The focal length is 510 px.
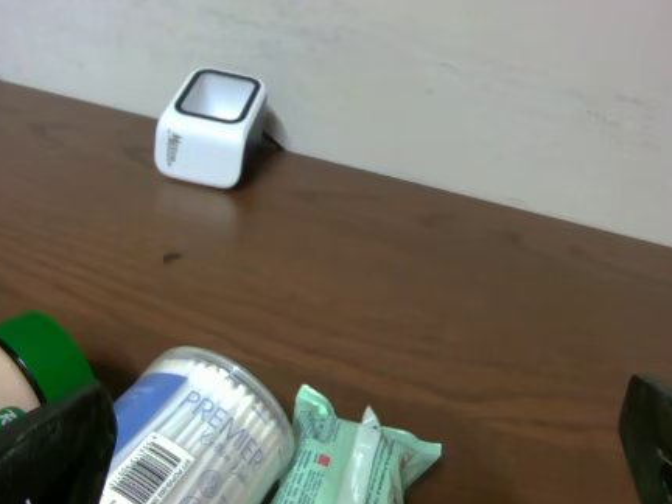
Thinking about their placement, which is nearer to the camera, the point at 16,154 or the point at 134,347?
the point at 134,347

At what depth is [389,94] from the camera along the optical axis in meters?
0.573

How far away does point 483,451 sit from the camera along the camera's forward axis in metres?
0.300

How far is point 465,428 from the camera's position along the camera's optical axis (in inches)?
12.30

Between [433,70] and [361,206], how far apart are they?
0.172 meters

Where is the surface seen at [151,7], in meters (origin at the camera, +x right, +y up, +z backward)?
(-0.213, 0.283, -0.582)

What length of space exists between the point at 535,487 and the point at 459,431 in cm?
5.1

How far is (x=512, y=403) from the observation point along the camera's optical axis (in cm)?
33.6

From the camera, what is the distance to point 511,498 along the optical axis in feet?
0.909

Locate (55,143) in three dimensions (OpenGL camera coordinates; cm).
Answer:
(-29.6, 11.5, -54.1)

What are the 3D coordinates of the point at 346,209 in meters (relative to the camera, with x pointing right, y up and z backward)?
(0.011, 0.045, -0.530)

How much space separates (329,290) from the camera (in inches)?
16.07

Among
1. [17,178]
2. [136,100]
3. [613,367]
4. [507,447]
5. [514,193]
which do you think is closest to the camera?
[507,447]

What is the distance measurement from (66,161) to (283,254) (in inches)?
10.09

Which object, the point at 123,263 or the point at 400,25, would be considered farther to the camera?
the point at 400,25

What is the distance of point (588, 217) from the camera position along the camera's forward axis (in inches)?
23.40

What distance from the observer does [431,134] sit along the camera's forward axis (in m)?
0.587

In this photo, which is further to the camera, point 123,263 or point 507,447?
point 123,263

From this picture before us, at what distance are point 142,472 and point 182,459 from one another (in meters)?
0.014

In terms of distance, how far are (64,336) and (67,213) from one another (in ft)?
0.729

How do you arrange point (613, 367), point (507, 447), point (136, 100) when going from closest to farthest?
point (507, 447), point (613, 367), point (136, 100)

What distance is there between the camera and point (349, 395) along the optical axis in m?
0.320

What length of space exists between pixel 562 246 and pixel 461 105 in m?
0.193
